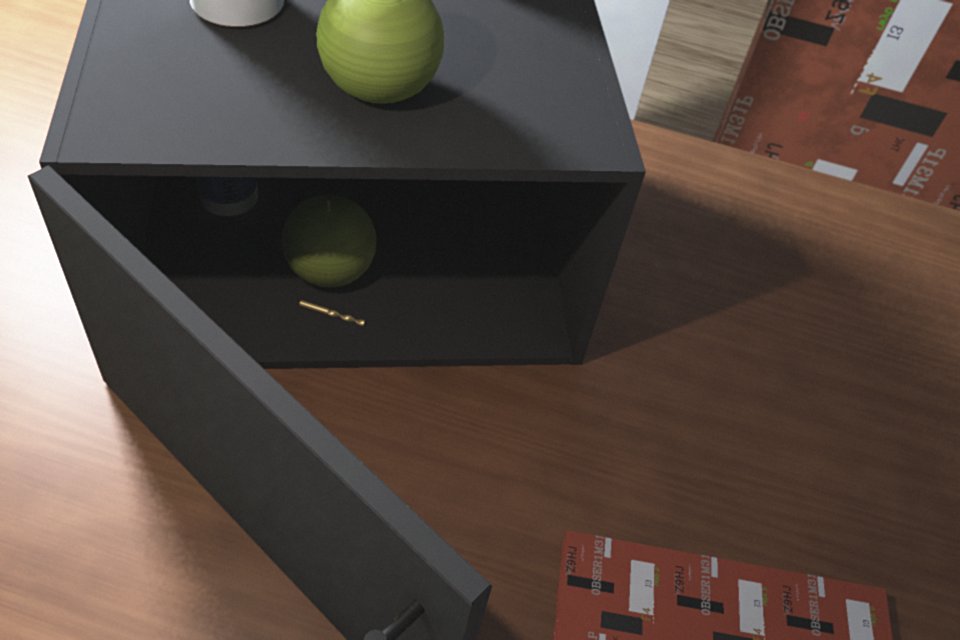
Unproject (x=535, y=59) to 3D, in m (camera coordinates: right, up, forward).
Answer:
(0.040, 0.189, 0.667)

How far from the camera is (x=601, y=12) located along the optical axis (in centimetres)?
150.8

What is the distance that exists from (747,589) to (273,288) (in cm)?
44.1

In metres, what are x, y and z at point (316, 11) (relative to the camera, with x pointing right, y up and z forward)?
(-0.120, 0.227, 0.675)

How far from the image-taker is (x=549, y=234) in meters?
0.845

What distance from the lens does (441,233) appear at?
83.5 cm

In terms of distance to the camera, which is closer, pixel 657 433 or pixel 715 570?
pixel 715 570

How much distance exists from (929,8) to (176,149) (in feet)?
4.502

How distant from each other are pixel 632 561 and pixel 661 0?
1.073 meters

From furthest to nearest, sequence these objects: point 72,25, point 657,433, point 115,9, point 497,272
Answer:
point 72,25 > point 497,272 > point 657,433 > point 115,9

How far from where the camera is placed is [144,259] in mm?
511

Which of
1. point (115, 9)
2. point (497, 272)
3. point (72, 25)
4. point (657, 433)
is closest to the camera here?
point (115, 9)

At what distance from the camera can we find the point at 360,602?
533mm

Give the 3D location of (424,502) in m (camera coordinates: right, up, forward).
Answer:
(-0.041, -0.134, 0.676)

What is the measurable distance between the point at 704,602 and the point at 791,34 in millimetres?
1251

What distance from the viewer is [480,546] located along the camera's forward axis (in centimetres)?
65.9

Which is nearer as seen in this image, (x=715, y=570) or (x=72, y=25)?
(x=715, y=570)

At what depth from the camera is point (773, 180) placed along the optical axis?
3.105ft

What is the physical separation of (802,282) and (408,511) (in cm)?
55.7

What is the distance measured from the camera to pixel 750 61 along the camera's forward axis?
166.3cm

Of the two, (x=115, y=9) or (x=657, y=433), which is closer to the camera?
(x=115, y=9)

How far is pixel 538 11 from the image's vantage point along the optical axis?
27.80 inches

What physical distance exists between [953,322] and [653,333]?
290 millimetres
